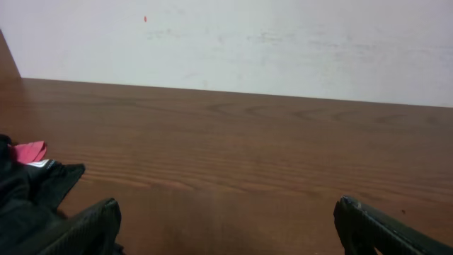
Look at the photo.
In gripper-forward terms, how far away is the black garment at <37, 183> from the tips? Answer in mm. approximately 162 millimeters
Give me the side offset to the black garment at <37, 183>, measured from the fingertips. Answer in mm. left 249 millimeters
